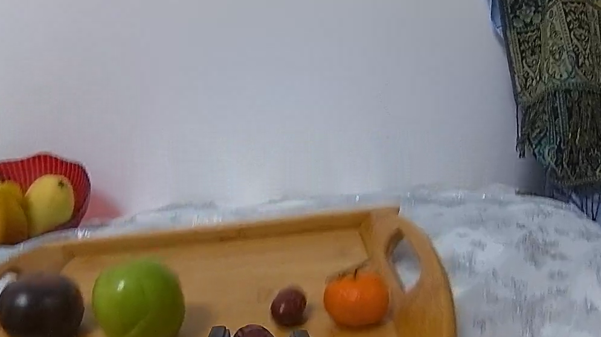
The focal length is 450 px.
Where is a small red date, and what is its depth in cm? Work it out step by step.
Location: (287, 307)
Edge pixels: (288, 286), (288, 327)
Size in pixels = 327 - 286 = 41 px
Physical size ≈ 2.6 cm
Depth = focal length × physical size / size in pixels = 450 × 2.6 / 41 = 28.5 cm
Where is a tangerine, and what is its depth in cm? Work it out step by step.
Location: (355, 300)
Edge pixels: (323, 299), (390, 299)
Size in pixels = 390 - 323 = 67 px
Physical size ≈ 4.1 cm
Depth = focal length × physical size / size in pixels = 450 × 4.1 / 67 = 27.5 cm
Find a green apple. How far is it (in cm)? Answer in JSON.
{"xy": [138, 305], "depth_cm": 25.0}
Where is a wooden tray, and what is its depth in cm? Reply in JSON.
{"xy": [205, 242], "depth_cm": 44.8}
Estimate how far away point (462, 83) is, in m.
0.671
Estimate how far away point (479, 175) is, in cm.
71.8
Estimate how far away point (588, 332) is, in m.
0.229
